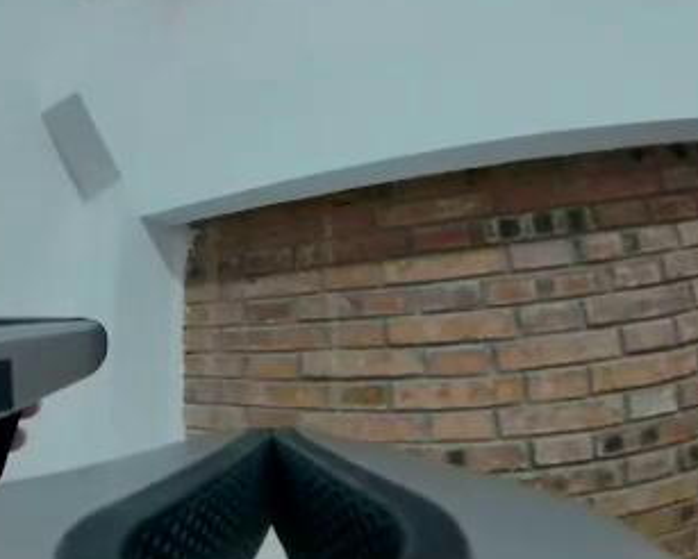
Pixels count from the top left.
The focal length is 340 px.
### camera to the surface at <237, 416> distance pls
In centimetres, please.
69.1

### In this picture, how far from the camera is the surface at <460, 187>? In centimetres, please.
69.3

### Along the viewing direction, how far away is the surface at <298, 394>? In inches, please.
26.7

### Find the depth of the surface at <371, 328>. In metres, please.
0.678

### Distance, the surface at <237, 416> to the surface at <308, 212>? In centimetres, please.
47.8

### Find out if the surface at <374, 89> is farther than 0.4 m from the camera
yep

